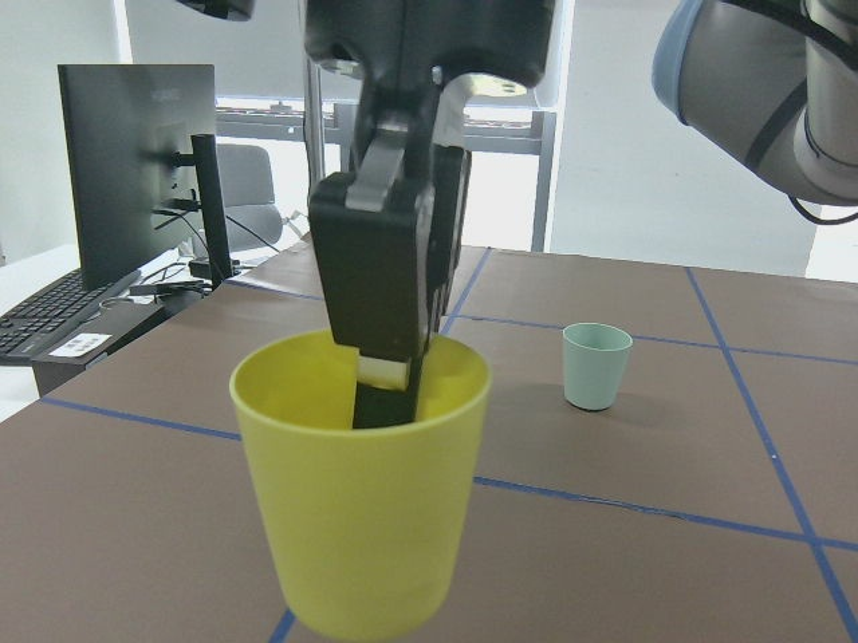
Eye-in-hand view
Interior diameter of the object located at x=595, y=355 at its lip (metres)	0.07
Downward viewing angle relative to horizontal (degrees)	23
